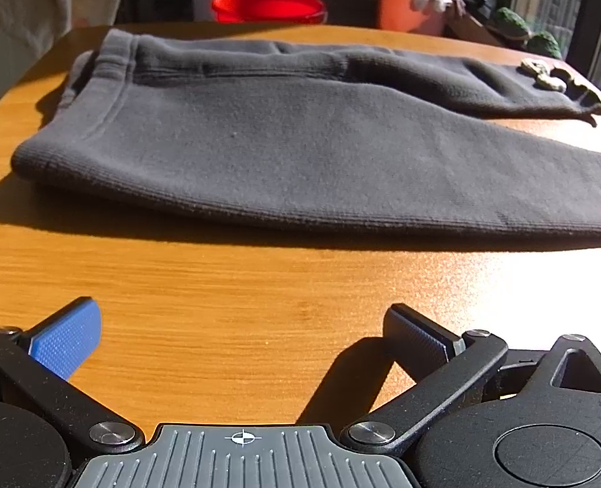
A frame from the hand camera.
**I'd like the distance from the camera to the spot at pixel column 149, row 85. [mm]**
252 millimeters

**Along the viewing direction, how far away is the spot at pixel column 283, row 168? [mm]**
216 millimeters

**Which sits further from the lens, the spot at pixel column 291, row 405 or the spot at pixel column 521, row 89?**
The spot at pixel column 521, row 89

